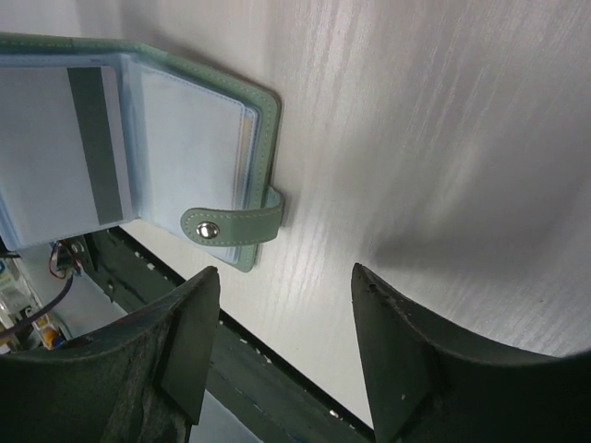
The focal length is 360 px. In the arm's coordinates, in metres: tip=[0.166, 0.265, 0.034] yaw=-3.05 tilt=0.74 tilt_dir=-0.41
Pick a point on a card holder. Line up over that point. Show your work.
Card holder: pixel (194, 138)
Spot straight below the gripper: (320, 247)
Error right in the picture ≈ -0.061 m
Error up in the picture ≈ 0.042 m
Picture right, in the arm's axes = (cos(yaw), sin(yaw)) = (cos(-3.05), sin(-3.05)) = (-0.996, -0.091)
Picture up, in the arm's axes = (-sin(yaw), cos(yaw)) = (0.091, -0.996)
Move = error right × picture right + error up × picture up = -0.061 × (-0.996, -0.091) + 0.042 × (0.091, -0.996) = (0.065, -0.036) m
New position = tip + move = (0.166, 0.265) + (0.065, -0.036) = (0.231, 0.229) m
Length of the move = √(0.065² + (-0.036)²) = 0.074 m
Lined up before moving (within 0.02 m)? 0.074 ≥ 0.02, so no
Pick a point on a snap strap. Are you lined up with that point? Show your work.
Snap strap: pixel (232, 224)
Spot straight below the gripper: (320, 247)
Error right in the picture ≈ -0.028 m
Error up in the picture ≈ 0.014 m
Picture right, in the arm's axes = (cos(yaw), sin(yaw)) = (cos(-3.05), sin(-3.05)) = (-0.996, -0.091)
Picture up, in the arm's axes = (-sin(yaw), cos(yaw)) = (0.091, -0.996)
Move = error right × picture right + error up × picture up = -0.028 × (-0.996, -0.091) + 0.014 × (0.091, -0.996) = (0.029, -0.011) m
New position = tip + move = (0.166, 0.265) + (0.029, -0.011) = (0.195, 0.254) m
Length of the move = √(0.029² + (-0.011)²) = 0.031 m
Lined up (within 0.02 m)? 0.031 ≥ 0.02, so no
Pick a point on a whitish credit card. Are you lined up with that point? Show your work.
Whitish credit card: pixel (55, 148)
Spot straight below the gripper: (320, 247)
Error right in the picture ≈ -0.108 m
Error up in the picture ≈ 0.038 m
Picture right, in the arm's axes = (cos(yaw), sin(yaw)) = (cos(-3.05), sin(-3.05)) = (-0.996, -0.091)
Picture up, in the arm's axes = (-sin(yaw), cos(yaw)) = (0.091, -0.996)
Move = error right × picture right + error up × picture up = -0.108 × (-0.996, -0.091) + 0.038 × (0.091, -0.996) = (0.111, -0.028) m
New position = tip + move = (0.166, 0.265) + (0.111, -0.028) = (0.277, 0.237) m
Length of the move = √(0.111² + (-0.028)²) = 0.114 m
Lined up (within 0.02 m)? 0.114 ≥ 0.02, so no
